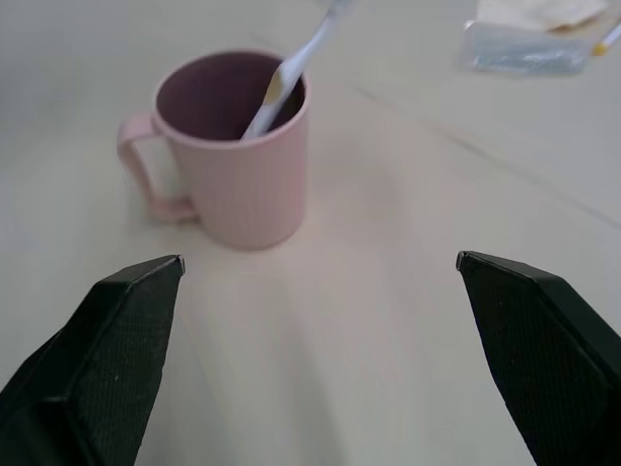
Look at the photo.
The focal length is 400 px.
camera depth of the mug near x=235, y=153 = 19.2 cm
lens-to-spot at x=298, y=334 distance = 23.3 cm
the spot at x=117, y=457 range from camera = 6.5 cm
